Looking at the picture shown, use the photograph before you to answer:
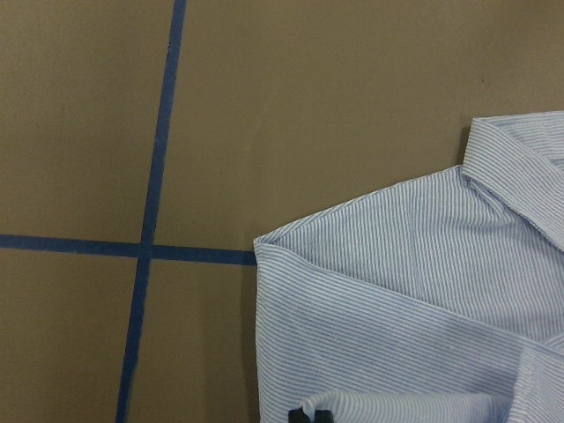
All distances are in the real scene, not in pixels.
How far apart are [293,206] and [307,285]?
5.9 centimetres

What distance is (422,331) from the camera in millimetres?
272

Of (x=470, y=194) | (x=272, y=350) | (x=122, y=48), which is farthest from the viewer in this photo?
(x=122, y=48)

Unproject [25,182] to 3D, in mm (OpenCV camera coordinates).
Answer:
(-190, -23, 303)

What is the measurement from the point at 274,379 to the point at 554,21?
1.110 feet

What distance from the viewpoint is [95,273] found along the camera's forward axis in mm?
289

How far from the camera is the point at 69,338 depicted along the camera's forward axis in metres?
0.28

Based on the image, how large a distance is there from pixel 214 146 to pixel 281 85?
6.9 cm

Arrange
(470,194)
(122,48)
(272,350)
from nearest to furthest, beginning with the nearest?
(272,350), (470,194), (122,48)

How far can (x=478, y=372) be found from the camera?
26.6 centimetres

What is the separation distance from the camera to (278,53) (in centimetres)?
31.7

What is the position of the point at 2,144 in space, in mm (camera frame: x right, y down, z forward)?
(-213, -52, 310)

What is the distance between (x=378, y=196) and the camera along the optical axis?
290 millimetres

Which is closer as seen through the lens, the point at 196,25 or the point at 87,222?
the point at 87,222

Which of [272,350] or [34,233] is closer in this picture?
[272,350]

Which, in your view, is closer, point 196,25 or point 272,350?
point 272,350

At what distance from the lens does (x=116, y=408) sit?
0.27m

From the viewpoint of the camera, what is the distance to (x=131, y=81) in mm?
317

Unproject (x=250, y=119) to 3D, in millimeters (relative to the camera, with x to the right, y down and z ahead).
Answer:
(-24, -71, 308)

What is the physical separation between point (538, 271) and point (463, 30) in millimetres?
189

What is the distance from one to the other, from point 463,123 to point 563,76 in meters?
0.09

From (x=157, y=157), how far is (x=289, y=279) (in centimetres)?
13.5

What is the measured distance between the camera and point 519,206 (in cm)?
28.3
